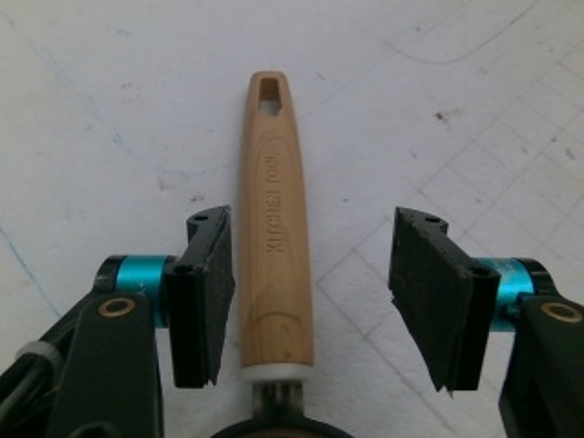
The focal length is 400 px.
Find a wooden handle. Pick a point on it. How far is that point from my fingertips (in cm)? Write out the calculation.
Where the fingertips would meet: pixel (307, 244), depth ≈ 11.4 cm
Wooden handle: pixel (274, 271), depth ≈ 12.0 cm
Ahead = object depth − fingertip depth = 12.0 − 11.4 = 0.6 cm
Right of the fingertips ≈ -0.9 cm
Down from the fingertips ≈ 0.8 cm
Total distance = √(ahead² + right² + down²) = √(0.6² + (-0.9)² + 0.8²) = 1.3 cm
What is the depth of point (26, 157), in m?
0.15
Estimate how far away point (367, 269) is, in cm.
14.4
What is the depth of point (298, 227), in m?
0.13
